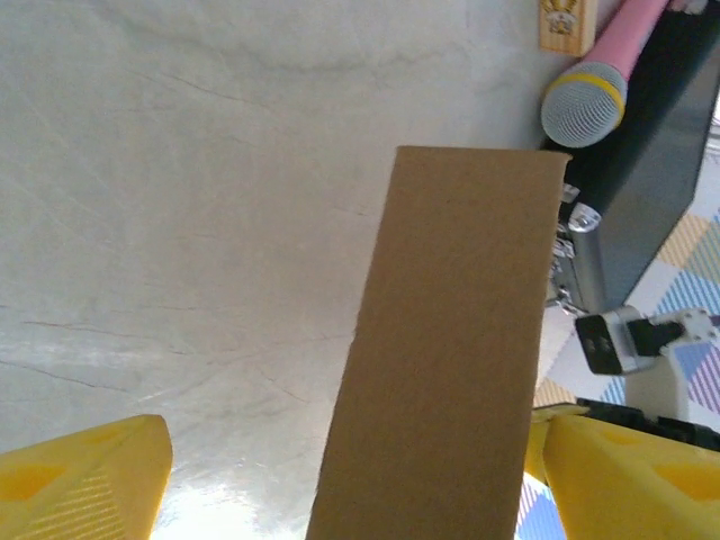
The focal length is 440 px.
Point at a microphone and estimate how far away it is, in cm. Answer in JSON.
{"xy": [583, 104], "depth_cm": 28.7}
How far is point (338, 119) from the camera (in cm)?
20.3
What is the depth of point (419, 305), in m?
0.097
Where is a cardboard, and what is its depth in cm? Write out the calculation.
Position in the image: (429, 438)
Edge pixels: (356, 335), (535, 361)
Span in the image = √((535 − 356)² + (361 − 335)²) = 181 px
Real span ≈ 3.8 cm
Distance from the camera = focal length × real span / span in the image = 440 × 3.8 / 181 = 9.2 cm
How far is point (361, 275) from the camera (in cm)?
26.7
